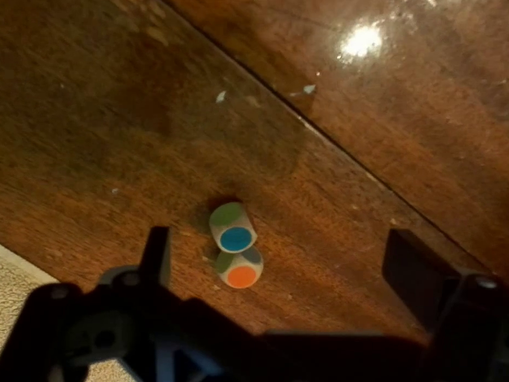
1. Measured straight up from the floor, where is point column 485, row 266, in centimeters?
Its height is 0.0 cm.
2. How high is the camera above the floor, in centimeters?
The camera is at 17.5 cm.
